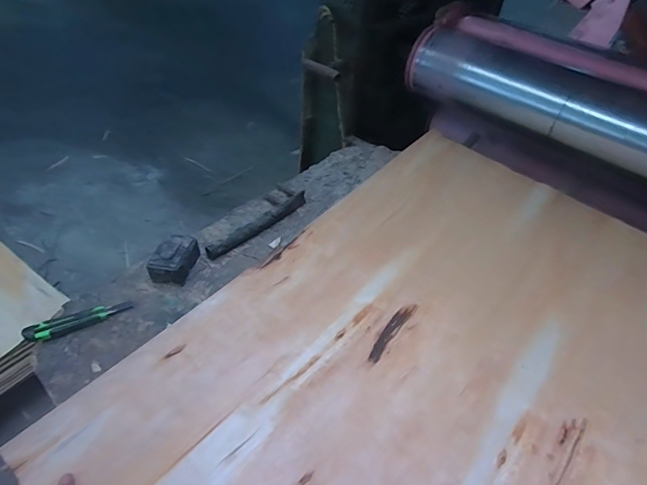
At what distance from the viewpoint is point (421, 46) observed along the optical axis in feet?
4.124

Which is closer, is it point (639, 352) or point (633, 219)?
point (639, 352)

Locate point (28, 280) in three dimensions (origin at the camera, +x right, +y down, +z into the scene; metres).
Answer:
(-1.022, 0.131, 1.419)

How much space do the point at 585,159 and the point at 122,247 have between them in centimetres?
193.9

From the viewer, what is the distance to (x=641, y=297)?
2.766 ft

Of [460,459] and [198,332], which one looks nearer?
[460,459]

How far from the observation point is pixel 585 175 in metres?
1.292

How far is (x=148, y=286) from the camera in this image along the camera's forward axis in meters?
0.891

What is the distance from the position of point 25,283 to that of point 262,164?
1364mm

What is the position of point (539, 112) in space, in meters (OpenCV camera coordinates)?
(0.584, -0.351, 1.099)

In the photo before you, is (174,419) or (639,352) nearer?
(174,419)

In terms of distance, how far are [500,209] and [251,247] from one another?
25.72 inches

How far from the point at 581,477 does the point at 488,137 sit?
109.8 centimetres

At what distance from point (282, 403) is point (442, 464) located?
10.30 inches

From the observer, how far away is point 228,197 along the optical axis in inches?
92.13

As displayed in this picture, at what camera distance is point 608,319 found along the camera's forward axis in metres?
0.794

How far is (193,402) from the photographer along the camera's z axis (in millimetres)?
677

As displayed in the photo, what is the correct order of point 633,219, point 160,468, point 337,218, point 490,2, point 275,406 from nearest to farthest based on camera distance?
point 160,468 → point 275,406 → point 337,218 → point 633,219 → point 490,2

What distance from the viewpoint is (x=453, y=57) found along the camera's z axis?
4.034 ft

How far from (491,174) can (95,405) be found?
42.43 inches

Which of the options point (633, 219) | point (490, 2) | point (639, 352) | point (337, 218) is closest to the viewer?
point (639, 352)

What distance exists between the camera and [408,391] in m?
0.688

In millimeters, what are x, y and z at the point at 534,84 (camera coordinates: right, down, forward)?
(575, -432, 1111)
